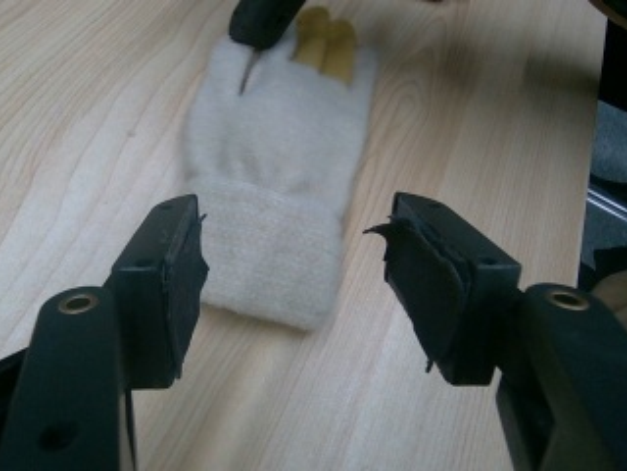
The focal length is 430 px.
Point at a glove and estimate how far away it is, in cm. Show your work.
Position in the image: (277, 167)
Edges: (183, 155), (350, 185)
Apparent span = √((350 − 183)² + (185 − 155)²) = 170 px
Physical span ≈ 8.5 cm
Depth = focal length × physical span / apparent span = 430 × 8.5 / 170 = 21.5 cm
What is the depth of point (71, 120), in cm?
21.1
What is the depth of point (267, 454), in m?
0.16
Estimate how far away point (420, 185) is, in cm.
22.7
